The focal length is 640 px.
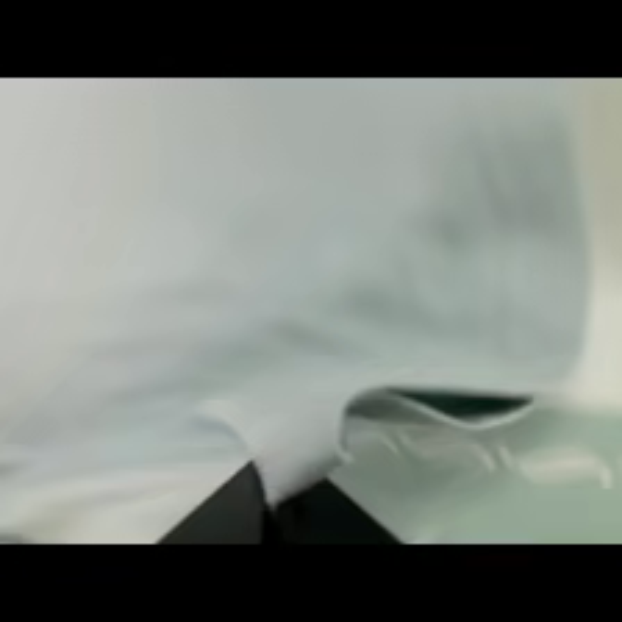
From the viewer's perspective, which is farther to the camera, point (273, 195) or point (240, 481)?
point (273, 195)

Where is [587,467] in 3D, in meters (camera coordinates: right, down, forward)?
(0.100, 0.038, 0.201)

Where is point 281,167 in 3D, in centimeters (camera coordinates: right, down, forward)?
(0.4, -6.2, 22.3)

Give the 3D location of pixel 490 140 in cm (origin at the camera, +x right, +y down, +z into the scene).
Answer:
(6.3, -5.9, 18.3)

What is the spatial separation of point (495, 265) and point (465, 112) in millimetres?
47

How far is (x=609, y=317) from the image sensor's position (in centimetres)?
18.1

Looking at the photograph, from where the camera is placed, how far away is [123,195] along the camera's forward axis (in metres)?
0.26

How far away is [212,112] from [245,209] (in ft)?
0.12

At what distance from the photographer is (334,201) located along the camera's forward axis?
0.22 metres

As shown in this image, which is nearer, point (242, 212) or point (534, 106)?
point (534, 106)

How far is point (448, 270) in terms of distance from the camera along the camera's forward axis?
205 mm

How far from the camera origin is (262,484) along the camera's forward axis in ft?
0.55

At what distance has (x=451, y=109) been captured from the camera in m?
0.18

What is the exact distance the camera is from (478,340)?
0.21 m

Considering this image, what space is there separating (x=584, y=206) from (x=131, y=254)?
0.17 meters

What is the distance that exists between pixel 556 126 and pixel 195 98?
0.409 ft

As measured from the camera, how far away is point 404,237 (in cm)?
20.8

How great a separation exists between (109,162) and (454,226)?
0.475 feet

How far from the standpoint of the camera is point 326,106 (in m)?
0.20
